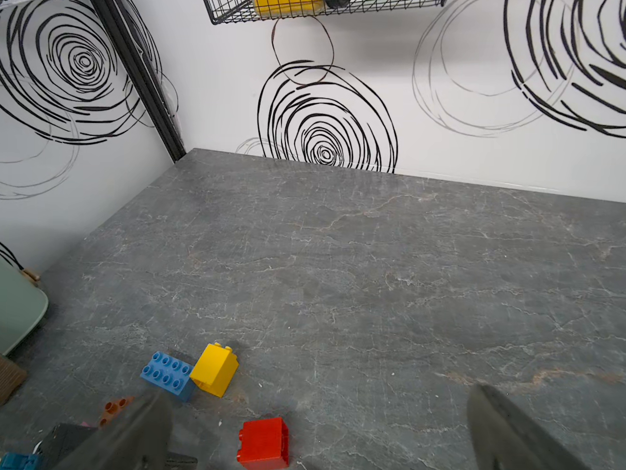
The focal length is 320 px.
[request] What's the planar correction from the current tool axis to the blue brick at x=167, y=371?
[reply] 18.0 centimetres to the left, 22.8 centimetres down.
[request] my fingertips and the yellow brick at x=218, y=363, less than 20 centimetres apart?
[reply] No.
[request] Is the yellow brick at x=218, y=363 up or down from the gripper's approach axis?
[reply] Down.
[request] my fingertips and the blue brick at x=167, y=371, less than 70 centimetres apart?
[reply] Yes.
